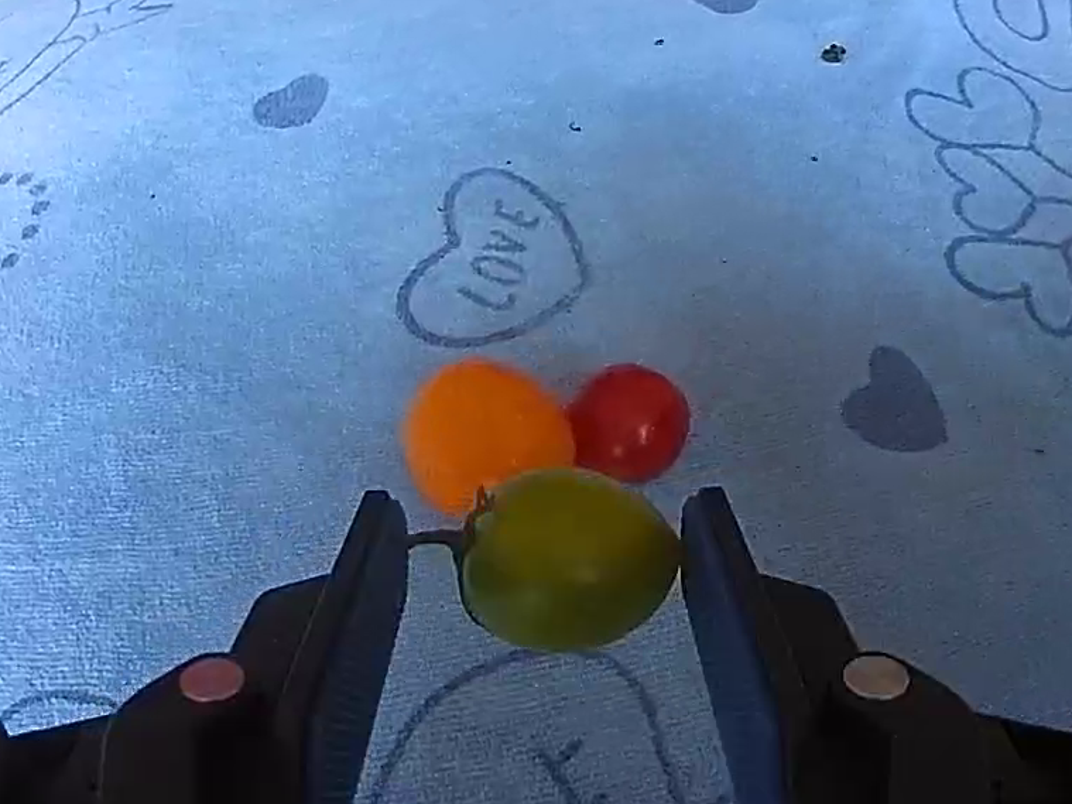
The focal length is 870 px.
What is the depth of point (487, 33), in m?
0.38
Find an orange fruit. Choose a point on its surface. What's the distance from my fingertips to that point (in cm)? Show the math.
Where the fingertips would meet: at (542, 518), depth ≈ 13.1 cm
Orange fruit: at (478, 427), depth ≈ 18.8 cm
Forward = object depth - fingertip depth = 18.8 - 13.1 = 5.7 cm
Right of the fingertips ≈ -1.4 cm
Down from the fingertips ≈ -0.5 cm
Straight-line distance = √(forward² + right² + down²) = √(5.7² + (-1.4)² + (-0.5)²) = 5.9 cm
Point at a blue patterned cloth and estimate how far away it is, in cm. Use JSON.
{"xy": [45, 344], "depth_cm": 23.3}
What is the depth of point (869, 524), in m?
0.20
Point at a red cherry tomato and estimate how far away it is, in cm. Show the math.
Position in the image: (626, 420)
Edge pixels: (573, 401), (684, 442)
Size in the image = √((684 - 573)² + (442 - 401)²) = 118 px
Real size ≈ 2.8 cm
Depth = focal length · real size / size in the image = 870 · 2.8 / 118 = 20.6 cm
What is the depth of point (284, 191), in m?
0.29
